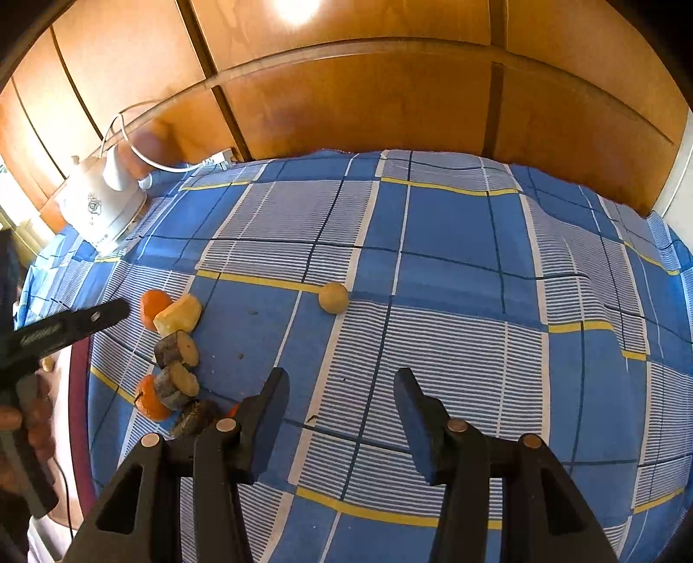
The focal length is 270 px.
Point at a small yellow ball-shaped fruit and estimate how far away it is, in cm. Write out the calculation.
Location: (333, 298)
Endpoints: (333, 282), (333, 313)
Apparent span = 313 - 282 = 31 px
Actual span ≈ 2.4 cm
Depth = focal length × actual span / apparent span = 270 × 2.4 / 31 = 20.9 cm
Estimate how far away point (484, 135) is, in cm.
27.1
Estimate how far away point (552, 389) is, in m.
0.14
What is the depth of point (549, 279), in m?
0.18
